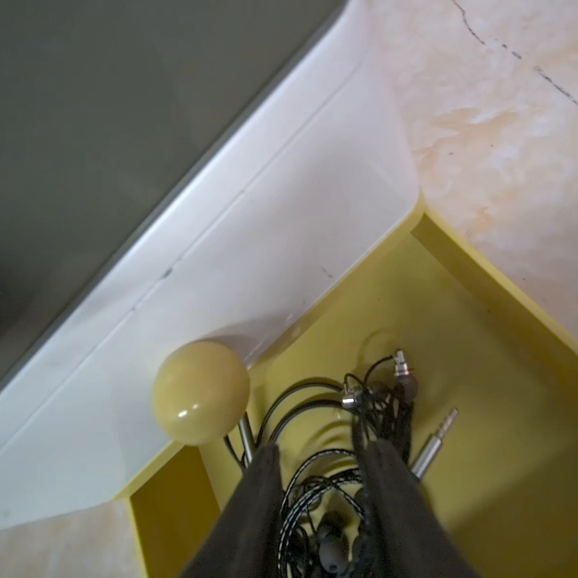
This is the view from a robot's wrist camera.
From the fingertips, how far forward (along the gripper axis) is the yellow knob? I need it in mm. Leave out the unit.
8
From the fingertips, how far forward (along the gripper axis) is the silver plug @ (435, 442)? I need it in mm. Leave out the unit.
49
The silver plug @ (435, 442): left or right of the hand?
right
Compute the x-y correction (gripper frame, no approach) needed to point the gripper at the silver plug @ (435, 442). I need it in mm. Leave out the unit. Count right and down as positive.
[55, 49]
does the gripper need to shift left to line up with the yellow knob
yes
